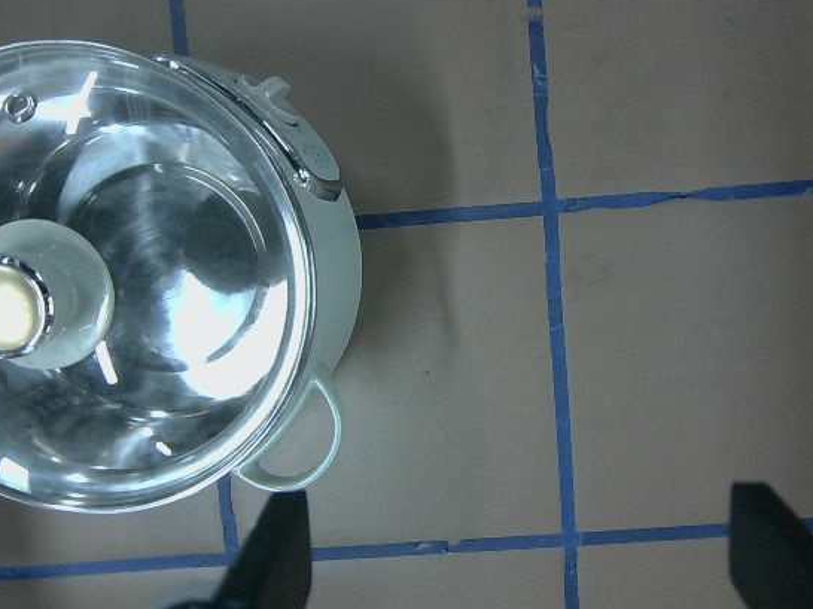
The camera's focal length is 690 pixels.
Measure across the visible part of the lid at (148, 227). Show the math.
True size ≈ 22.5 cm
Endpoints: (148, 60), (148, 504)
Apparent size = 504 − 60 = 444 px
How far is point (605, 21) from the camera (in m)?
0.46
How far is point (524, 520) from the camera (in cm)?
49.0
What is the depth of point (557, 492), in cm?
48.7
